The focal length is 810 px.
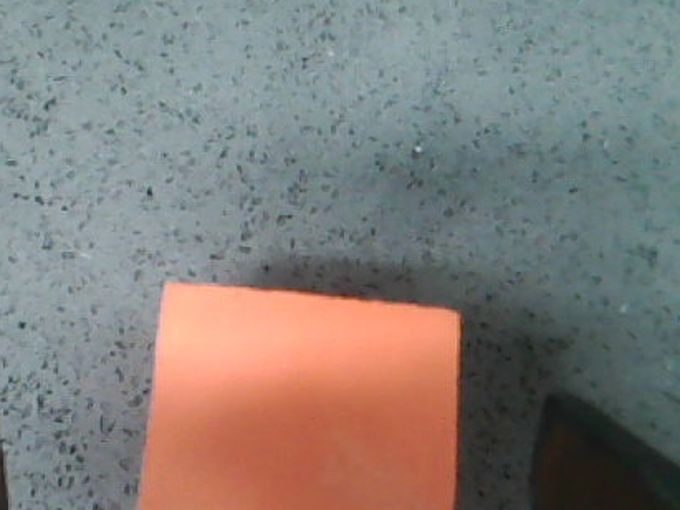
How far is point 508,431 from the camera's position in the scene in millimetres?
224

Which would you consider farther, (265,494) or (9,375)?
(9,375)

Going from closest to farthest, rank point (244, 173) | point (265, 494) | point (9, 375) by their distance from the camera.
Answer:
1. point (265, 494)
2. point (9, 375)
3. point (244, 173)

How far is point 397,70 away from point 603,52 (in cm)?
6.4

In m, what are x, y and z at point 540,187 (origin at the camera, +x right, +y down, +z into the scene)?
(0.058, -0.020, 0.245)

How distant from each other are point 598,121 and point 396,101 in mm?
61

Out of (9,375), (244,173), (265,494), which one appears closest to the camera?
(265,494)

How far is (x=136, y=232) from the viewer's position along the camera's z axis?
0.225 metres

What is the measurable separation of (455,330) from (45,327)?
0.371 ft

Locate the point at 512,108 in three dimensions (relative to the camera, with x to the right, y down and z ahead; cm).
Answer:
(5.1, -4.4, 25.1)

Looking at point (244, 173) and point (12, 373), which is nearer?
point (12, 373)

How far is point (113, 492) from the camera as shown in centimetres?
20.6

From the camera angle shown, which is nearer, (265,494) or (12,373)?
(265,494)

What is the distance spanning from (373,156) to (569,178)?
2.29 inches

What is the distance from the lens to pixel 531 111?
25.1 cm

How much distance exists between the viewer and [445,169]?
0.243m

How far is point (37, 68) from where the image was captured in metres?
0.234

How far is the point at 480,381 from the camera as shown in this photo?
0.227 meters

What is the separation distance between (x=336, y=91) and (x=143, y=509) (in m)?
0.140

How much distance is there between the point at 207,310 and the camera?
0.528 ft

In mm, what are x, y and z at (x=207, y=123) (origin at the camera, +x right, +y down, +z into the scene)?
(-39, -39, 237)

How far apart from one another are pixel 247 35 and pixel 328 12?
0.026m

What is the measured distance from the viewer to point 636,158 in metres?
0.251
